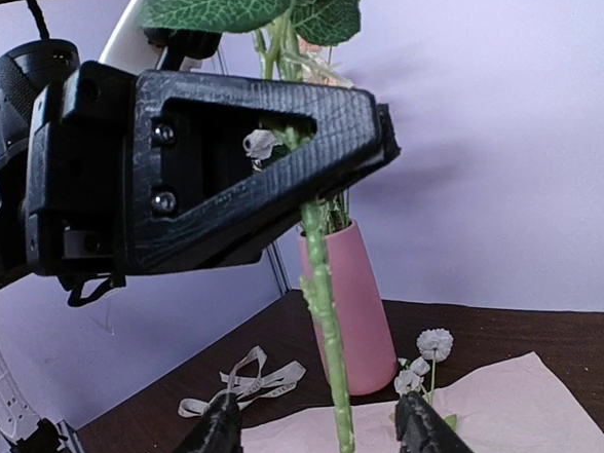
the point at (x=195, y=418) → the vase at pixel (x=350, y=308) length - 35.6 centimeters
distance camera to the vase at pixel (x=350, y=308) - 46.8 centimeters
deeper object, the point at (x=22, y=85) vs the point at (x=195, y=418) - the point at (x=195, y=418)
straight-line distance the point at (x=313, y=242) to the point at (x=255, y=227) - 1.7 centimeters
lens-to-point at (x=477, y=322) distance - 59.5 centimeters
less depth (the point at (x=397, y=242) vs the point at (x=255, y=227)) - the point at (x=255, y=227)
the point at (x=22, y=85)–the point at (x=301, y=400) distance - 56.7 centimeters
range delta the point at (x=301, y=400) minus the point at (x=313, y=242) - 44.3 centimeters
